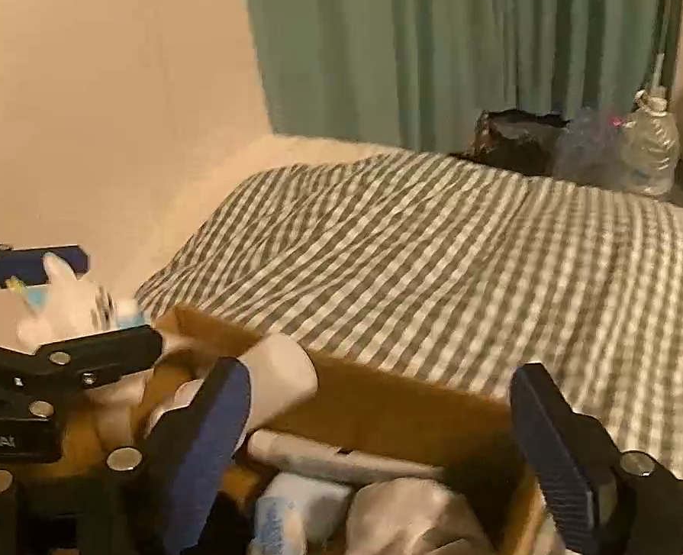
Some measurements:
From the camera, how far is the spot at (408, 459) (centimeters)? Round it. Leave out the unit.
22
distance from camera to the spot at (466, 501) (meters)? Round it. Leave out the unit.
0.20
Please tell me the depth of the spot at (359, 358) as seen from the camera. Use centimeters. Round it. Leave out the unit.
37
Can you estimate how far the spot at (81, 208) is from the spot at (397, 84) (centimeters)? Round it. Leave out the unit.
109
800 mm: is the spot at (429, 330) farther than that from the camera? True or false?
False
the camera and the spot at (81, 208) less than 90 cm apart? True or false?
True
